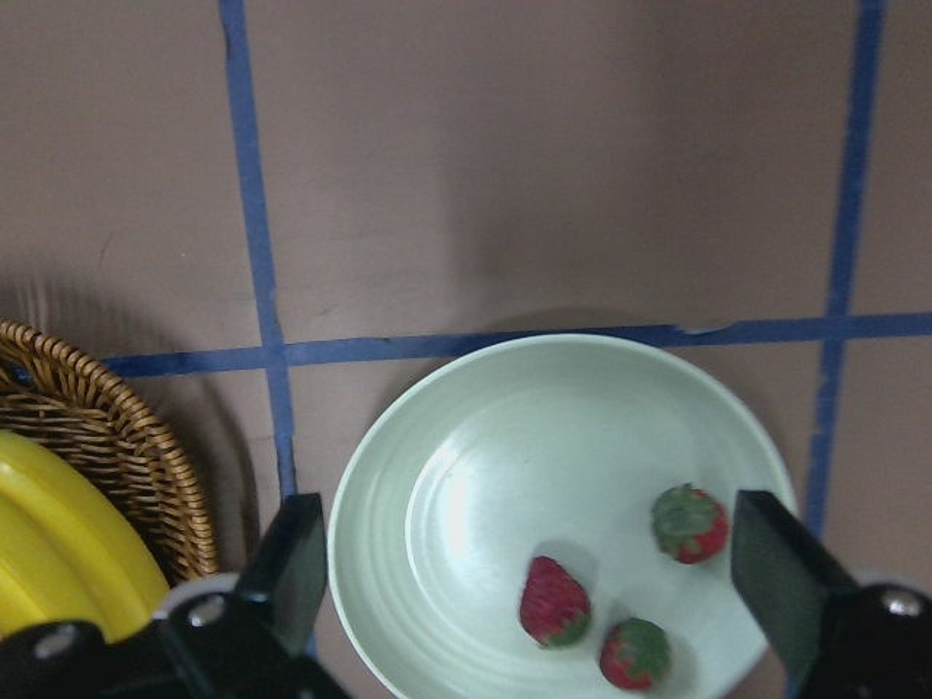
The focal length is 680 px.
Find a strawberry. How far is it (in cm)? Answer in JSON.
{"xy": [555, 600], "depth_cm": 31.5}
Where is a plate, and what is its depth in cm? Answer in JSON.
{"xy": [539, 444], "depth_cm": 31.8}
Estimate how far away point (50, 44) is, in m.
0.289
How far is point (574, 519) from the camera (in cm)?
32.4
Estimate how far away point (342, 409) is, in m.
0.322
